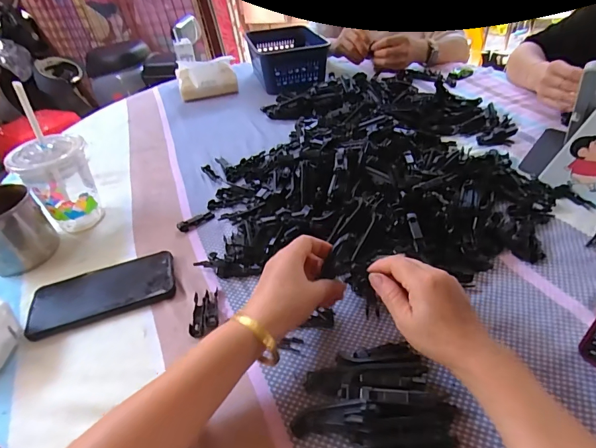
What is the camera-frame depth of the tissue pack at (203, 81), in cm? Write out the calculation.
Opposite edges: (178, 84), (235, 74)
Physical size across the line of sight ≈ 13.9 cm
Size in pixels = √((235 - 178)² + (84 - 74)²) = 58 px
Focal length ≈ 380 px
Depth = focal length · physical size / size in pixels = 380 · 13.9 / 58 = 91.1 cm
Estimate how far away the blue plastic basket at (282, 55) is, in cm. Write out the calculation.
Opposite edges: (247, 44), (330, 44)
Physical size across the line of sight ≈ 20.4 cm
Size in pixels = 330 - 247 = 83 px
Depth = focal length · physical size / size in pixels = 380 · 20.4 / 83 = 93.4 cm
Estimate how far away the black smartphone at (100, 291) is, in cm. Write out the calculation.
Opposite edges: (26, 319), (174, 272)
Physical size across the line of sight ≈ 19.0 cm
Size in pixels = √((174 - 26)² + (319 - 272)²) = 155 px
Depth = focal length · physical size / size in pixels = 380 · 19.0 / 155 = 46.6 cm
